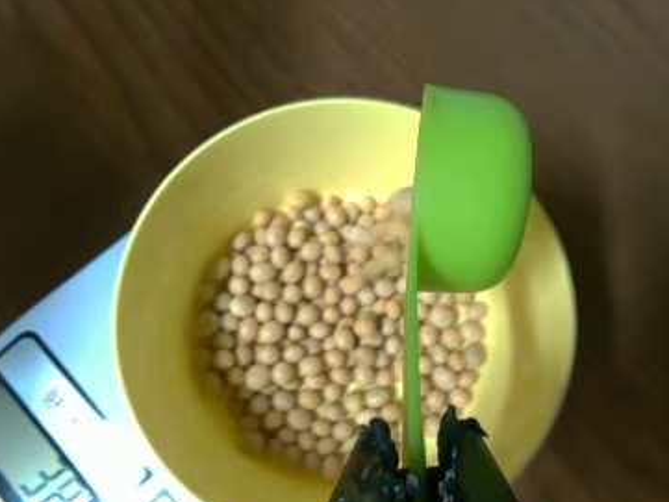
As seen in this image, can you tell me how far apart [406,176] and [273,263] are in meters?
0.051

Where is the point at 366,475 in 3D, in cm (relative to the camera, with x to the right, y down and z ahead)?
(0.4, 3.1, 8.1)

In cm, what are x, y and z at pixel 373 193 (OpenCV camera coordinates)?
(1.4, -1.9, 20.2)

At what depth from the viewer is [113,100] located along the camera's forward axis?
270 millimetres

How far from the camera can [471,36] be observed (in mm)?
279

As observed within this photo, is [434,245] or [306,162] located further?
[306,162]

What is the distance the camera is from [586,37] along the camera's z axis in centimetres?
27.9

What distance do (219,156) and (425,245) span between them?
0.078m

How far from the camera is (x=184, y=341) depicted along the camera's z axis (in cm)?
18.3

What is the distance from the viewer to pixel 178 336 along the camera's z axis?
0.182 m

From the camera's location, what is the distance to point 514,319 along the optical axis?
7.05 inches

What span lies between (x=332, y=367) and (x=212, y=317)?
40 mm

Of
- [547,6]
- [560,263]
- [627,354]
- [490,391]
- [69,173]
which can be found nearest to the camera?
[560,263]

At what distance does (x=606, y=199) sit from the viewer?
0.831 feet

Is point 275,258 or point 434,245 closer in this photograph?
point 434,245

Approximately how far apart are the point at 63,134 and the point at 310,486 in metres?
0.183

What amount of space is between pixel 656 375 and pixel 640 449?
0.101ft

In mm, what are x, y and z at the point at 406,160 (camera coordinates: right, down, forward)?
(23, -28, 185)

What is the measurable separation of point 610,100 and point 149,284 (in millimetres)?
219

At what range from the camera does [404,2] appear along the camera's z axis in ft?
0.936

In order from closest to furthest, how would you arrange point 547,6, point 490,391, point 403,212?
1. point 490,391
2. point 403,212
3. point 547,6

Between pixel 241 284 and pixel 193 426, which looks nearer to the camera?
pixel 193 426

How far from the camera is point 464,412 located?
0.610 feet
